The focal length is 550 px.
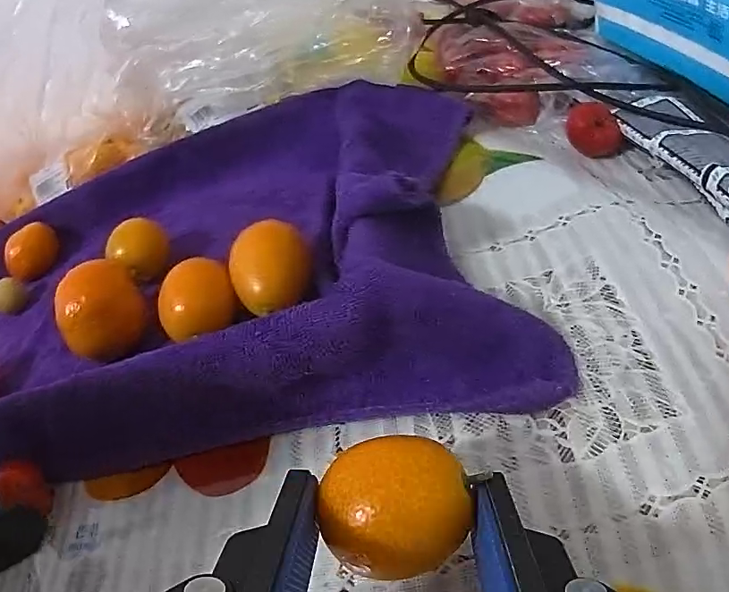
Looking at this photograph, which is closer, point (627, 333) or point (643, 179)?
point (627, 333)

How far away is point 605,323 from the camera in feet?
0.54

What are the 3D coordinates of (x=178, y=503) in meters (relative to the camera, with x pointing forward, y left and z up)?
(0.163, 0.061, -0.066)

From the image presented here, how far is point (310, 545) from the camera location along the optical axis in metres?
0.10

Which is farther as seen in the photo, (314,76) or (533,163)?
(314,76)

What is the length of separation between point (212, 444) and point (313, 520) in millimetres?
78

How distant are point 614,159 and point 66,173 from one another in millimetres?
391

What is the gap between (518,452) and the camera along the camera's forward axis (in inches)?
5.55

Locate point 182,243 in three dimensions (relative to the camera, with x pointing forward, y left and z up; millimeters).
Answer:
(285, 98, 29)

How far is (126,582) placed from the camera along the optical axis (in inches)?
5.67

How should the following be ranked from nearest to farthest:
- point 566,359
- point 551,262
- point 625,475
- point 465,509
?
point 465,509, point 625,475, point 566,359, point 551,262

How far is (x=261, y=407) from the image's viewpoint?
165 mm

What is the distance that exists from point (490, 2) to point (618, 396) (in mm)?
301

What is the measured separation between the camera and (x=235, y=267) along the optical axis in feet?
0.66

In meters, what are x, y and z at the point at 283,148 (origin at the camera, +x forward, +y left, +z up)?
(0.315, 0.048, 0.087)

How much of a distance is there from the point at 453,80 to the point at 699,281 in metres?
0.19

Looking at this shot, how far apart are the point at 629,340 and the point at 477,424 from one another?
0.180 ft

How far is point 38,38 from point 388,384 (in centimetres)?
32.9

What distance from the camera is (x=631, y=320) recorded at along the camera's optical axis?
16.0cm

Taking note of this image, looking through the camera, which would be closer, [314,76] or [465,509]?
[465,509]

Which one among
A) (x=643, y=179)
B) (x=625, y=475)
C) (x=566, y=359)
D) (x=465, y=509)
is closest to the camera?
(x=465, y=509)

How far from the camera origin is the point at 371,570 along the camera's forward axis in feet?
0.33

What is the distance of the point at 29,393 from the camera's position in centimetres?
16.8
